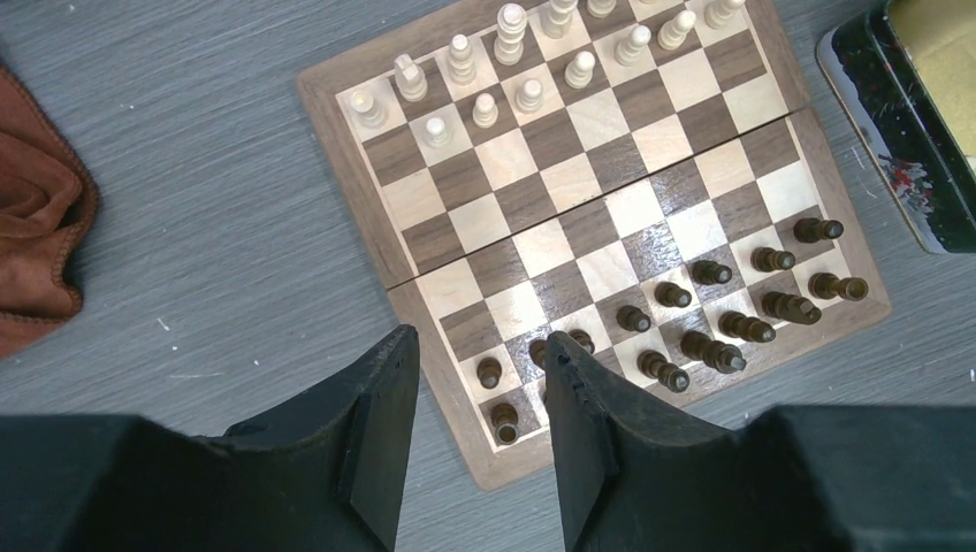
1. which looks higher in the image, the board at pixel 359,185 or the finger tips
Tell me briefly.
In the image, the board at pixel 359,185 appears higher than the finger tips.
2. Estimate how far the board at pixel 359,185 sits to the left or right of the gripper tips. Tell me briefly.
0.076 metres left or so.
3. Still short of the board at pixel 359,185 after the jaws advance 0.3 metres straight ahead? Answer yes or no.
no
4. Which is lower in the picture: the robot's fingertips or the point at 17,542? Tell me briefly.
In the picture, the point at 17,542 appears lower than the robot's fingertips.
